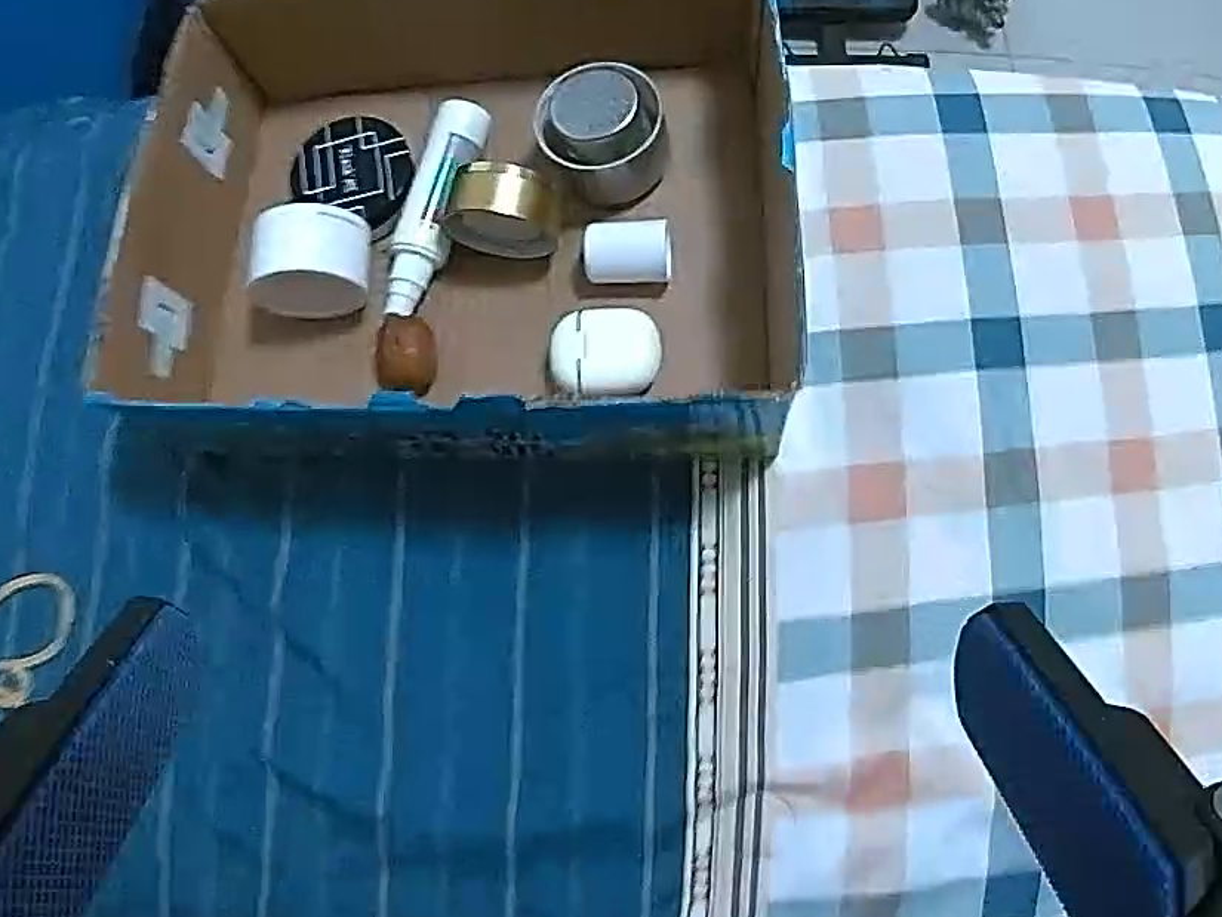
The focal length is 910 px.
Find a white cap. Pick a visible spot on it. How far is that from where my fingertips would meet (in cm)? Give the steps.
Where the fingertips would meet: at (582, 593), depth ~ 12.9 cm
White cap: at (625, 252), depth ~ 45.5 cm
Forward = object depth - fingertip depth = 45.5 - 12.9 = 32.6 cm
Right of the fingertips ~ 2.4 cm
Down from the fingertips ~ -8.1 cm
Total distance = sqrt(forward**2 + right**2 + down**2) = sqrt(32.6**2 + 2.4**2 + (-8.1)**2) = 33.7 cm
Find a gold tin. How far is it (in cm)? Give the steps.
Location: (502, 205)
Edges: (448, 203), (555, 219)
Span in the image = sqrt((555 - 448)**2 + (219 - 203)**2) = 108 px
Physical span ~ 5.5 cm
Distance = focal length * physical span / span in the image = 910 * 5.5 / 108 = 46.3 cm
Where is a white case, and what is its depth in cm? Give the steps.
Location: (606, 353)
Edges: (547, 354), (664, 354)
Span in the image = 664 - 547 = 117 px
Physical span ~ 5.7 cm
Distance = focal length * physical span / span in the image = 910 * 5.7 / 117 = 44.3 cm
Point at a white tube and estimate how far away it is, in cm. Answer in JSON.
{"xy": [431, 205], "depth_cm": 48.2}
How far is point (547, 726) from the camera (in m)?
0.41
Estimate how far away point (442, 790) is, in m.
0.40
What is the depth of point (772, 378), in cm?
43.2
